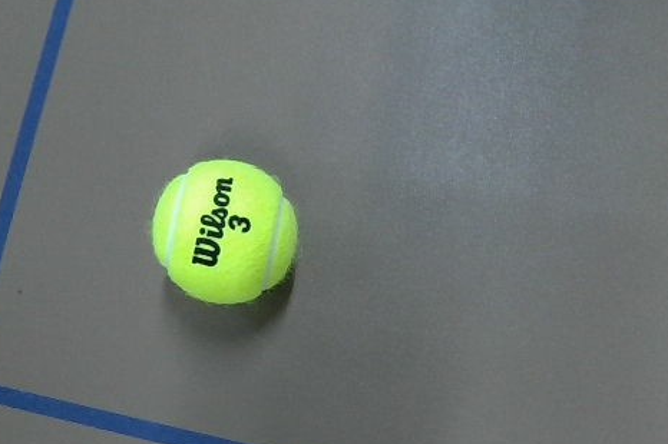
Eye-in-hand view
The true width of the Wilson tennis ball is 6.3 centimeters.
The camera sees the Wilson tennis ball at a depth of 29.2 centimeters.
